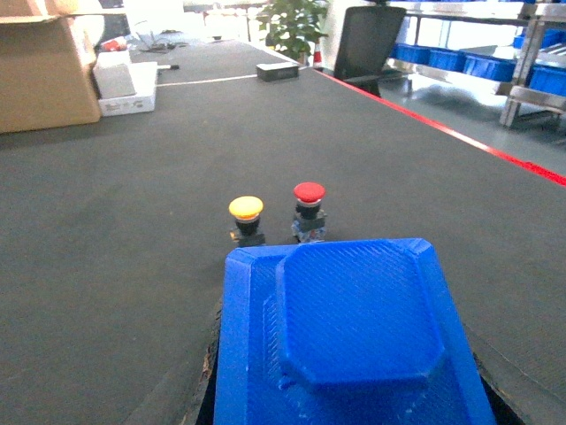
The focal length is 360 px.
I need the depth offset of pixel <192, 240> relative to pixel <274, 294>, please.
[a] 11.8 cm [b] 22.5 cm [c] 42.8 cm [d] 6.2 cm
c
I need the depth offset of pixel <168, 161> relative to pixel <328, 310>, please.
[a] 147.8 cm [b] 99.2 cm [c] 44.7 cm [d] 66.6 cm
d
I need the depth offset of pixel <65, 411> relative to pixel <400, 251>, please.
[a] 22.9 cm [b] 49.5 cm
a
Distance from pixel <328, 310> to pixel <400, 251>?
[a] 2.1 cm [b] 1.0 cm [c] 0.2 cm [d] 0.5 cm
a
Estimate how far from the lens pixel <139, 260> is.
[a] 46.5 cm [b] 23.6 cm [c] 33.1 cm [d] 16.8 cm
a
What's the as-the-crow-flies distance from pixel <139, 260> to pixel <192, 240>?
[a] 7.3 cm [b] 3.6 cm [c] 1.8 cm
a
